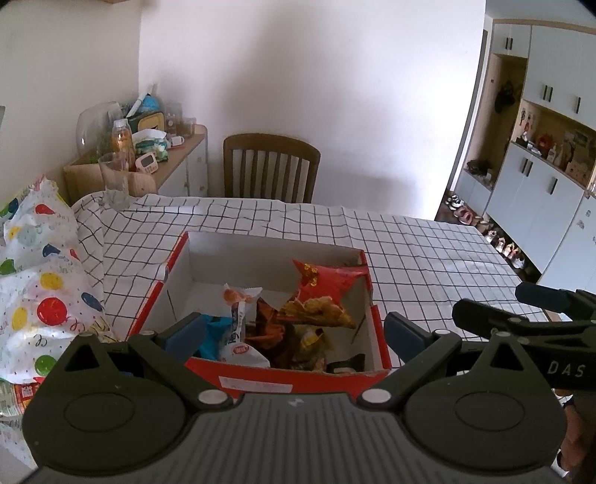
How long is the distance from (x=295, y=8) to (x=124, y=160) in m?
0.94

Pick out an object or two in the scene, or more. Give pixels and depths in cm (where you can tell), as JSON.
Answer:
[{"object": "blue packet", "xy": [214, 337], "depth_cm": 32.0}, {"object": "white wrapper", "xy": [240, 328], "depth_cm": 31.1}, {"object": "checked tablecloth", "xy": [409, 253], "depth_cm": 61.2}, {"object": "balloon-print bag", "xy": [41, 283]}, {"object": "red chip bag", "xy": [322, 294], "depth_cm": 33.2}, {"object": "red cardboard box", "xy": [298, 384], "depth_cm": 26.7}]

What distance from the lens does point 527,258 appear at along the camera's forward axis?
184.1cm

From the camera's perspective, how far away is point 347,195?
141.0 cm

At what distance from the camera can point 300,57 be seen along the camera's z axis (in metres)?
0.99

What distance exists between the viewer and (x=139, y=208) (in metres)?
0.62

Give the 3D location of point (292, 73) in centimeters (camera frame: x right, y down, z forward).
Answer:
(-0.8, -75.3, 103.9)

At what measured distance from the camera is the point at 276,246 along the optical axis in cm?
42.3

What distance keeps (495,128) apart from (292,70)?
276.5 centimetres

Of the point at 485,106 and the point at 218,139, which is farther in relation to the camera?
the point at 485,106

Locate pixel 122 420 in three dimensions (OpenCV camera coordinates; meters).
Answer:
(-0.038, 0.038, 0.043)

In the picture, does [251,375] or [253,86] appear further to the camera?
[253,86]

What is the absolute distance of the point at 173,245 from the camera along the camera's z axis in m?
0.54

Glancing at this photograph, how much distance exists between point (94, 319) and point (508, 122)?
3.49 meters

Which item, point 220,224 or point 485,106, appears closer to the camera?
point 220,224

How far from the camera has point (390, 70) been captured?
3.338 feet

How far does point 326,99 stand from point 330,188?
453 millimetres

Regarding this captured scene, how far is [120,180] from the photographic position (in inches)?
23.71
